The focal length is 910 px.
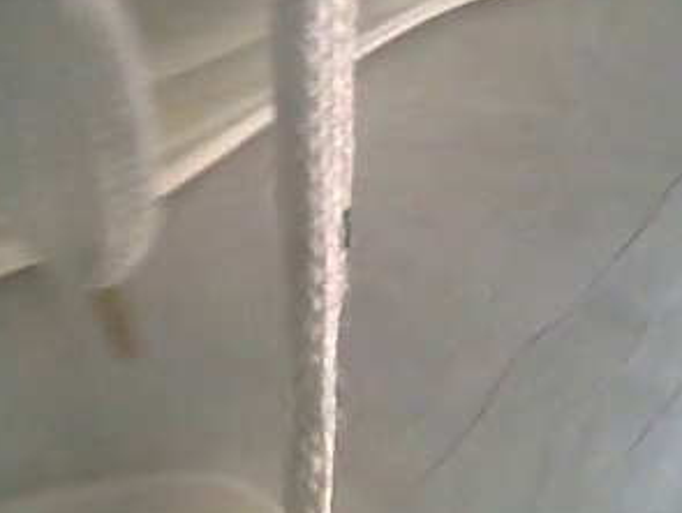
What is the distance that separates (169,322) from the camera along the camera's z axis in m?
0.141

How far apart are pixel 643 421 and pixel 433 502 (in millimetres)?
37

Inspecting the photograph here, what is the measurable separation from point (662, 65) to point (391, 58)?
47mm

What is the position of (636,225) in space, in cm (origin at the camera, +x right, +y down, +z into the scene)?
(4.9, -0.5, 15.3)

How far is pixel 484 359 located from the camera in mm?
147

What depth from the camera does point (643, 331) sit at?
5.94 inches

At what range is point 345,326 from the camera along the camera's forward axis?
0.144 meters

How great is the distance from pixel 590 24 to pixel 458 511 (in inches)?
3.29

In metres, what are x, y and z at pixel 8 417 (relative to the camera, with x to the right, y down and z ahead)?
(-0.051, 0.024, 0.136)

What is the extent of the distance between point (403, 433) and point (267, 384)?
0.90 inches

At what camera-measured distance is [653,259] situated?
0.152m

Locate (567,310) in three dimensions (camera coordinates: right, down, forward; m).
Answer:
(0.037, 0.009, 0.149)

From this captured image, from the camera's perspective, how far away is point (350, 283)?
0.145 meters

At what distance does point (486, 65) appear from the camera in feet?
0.496

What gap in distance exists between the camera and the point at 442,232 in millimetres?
148

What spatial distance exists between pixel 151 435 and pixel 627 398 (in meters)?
0.077

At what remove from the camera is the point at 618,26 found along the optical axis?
15.5cm
